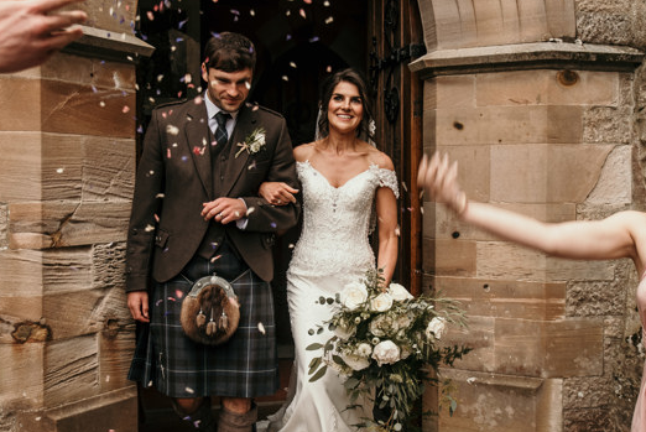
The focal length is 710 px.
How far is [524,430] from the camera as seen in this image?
3749 millimetres

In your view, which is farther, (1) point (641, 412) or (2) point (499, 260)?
(2) point (499, 260)

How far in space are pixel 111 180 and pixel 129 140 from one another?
0.22m

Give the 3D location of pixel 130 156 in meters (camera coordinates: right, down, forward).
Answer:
(-0.94, -0.29, 3.41)

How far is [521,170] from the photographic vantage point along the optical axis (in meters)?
3.78

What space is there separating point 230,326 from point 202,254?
362mm

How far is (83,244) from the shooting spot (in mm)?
3224

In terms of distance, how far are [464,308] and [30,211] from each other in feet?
7.45

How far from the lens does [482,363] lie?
3.83 m

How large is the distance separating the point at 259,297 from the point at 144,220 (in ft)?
2.14

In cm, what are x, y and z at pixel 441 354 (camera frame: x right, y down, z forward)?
(55, 65, 334)

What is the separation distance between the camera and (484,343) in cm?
383

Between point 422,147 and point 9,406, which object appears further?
point 422,147

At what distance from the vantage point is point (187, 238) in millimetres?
3243

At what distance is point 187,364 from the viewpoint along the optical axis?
3261mm

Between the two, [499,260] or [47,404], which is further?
[499,260]

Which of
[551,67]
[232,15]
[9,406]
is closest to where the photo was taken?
[9,406]

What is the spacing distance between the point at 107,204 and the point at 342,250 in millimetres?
1178

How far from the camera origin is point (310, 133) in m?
6.57

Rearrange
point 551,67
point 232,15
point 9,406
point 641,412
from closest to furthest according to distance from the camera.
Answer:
point 641,412
point 9,406
point 551,67
point 232,15

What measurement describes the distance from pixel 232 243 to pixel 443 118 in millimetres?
1386

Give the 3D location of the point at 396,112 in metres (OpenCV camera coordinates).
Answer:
(0.44, -0.64, 4.44)

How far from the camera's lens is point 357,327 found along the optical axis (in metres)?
3.09
